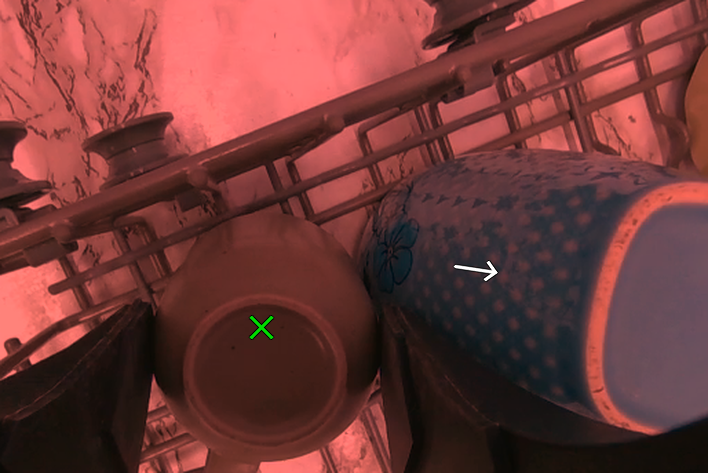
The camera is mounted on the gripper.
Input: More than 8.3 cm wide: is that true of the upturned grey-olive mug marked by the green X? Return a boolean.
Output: False
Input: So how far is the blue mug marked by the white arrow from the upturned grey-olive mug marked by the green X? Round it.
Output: The distance from the blue mug marked by the white arrow to the upturned grey-olive mug marked by the green X is 5 cm.
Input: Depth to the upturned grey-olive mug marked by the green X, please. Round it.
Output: From where the picture was taken, the upturned grey-olive mug marked by the green X is about 12 cm away.
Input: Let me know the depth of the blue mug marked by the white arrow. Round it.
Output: The blue mug marked by the white arrow is at a depth of 12 cm.
